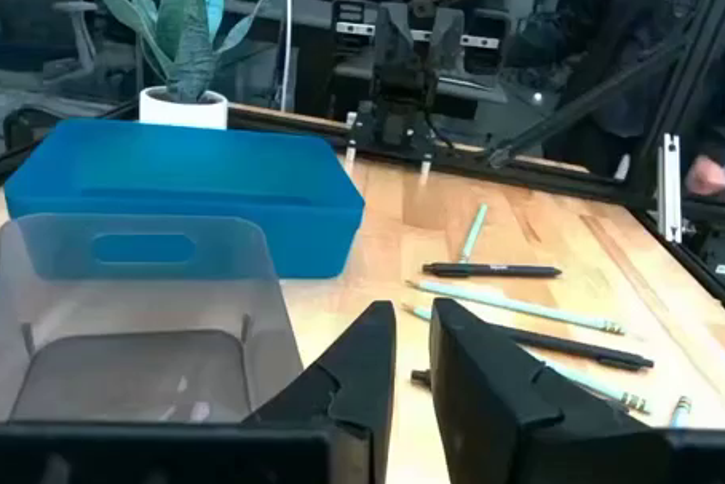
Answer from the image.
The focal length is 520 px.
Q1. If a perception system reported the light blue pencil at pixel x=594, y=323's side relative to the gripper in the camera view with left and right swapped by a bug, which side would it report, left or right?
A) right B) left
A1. B

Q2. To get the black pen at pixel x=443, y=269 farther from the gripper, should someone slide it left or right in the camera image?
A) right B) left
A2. A

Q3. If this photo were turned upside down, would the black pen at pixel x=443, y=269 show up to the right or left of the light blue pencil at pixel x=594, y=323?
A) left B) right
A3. B

